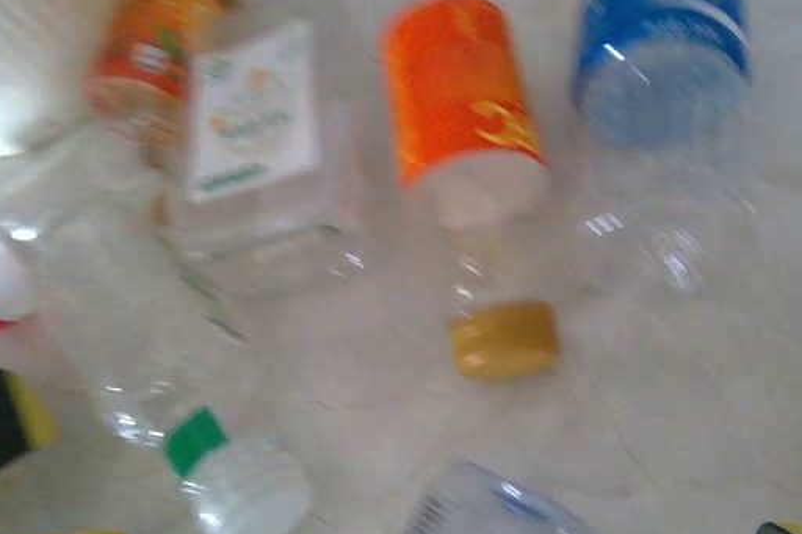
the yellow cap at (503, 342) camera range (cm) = 22.9
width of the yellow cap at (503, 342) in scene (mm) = 39
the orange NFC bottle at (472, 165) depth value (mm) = 231
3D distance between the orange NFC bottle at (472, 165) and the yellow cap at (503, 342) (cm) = 6.8
